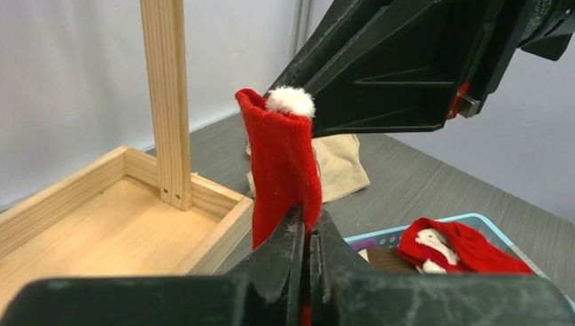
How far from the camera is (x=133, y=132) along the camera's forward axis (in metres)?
0.689

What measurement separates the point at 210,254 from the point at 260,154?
0.367 metres

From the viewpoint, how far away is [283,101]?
126mm

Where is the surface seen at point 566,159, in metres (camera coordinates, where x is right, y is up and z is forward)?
(0.503, 0.007, 0.653)

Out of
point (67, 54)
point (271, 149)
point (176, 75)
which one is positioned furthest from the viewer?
point (67, 54)

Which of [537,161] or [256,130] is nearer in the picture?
[256,130]

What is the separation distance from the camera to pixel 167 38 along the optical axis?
1.400ft

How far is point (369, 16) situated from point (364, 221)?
0.479 metres

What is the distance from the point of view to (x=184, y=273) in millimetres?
425

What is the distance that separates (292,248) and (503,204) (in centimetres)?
71.1

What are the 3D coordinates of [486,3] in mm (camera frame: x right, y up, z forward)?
(76, 60, 141)

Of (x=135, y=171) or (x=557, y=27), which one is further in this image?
(x=135, y=171)

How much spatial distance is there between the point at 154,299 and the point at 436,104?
165 millimetres

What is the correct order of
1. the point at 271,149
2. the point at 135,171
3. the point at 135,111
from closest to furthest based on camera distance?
the point at 271,149
the point at 135,171
the point at 135,111

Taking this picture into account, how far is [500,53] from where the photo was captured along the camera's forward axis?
0.514ft

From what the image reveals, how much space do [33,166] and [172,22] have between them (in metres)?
0.336

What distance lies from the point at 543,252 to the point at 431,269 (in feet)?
1.113

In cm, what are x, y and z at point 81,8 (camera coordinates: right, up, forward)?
(-27.8, 20.9, 53.5)

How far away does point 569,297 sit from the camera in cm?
51.4

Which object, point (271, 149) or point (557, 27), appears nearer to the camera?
point (271, 149)

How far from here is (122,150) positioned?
23.63 inches

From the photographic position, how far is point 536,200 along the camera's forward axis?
2.336ft

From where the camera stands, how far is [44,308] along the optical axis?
34mm
